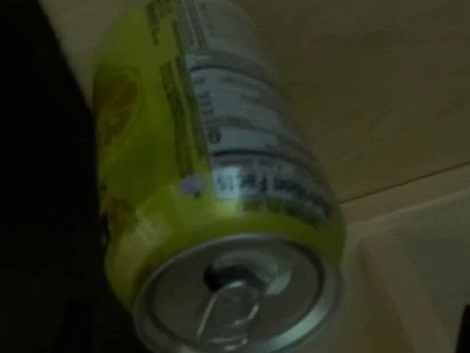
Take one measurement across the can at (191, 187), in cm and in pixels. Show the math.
Real size: about 5.7 cm
Edge pixels: (104, 227), (302, 137)
Size in the image = sqrt((302 - 104)^2 + (227 - 137)^2) = 217 px
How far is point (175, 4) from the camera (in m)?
0.210
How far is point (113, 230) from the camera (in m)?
0.171
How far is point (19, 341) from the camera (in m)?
0.356
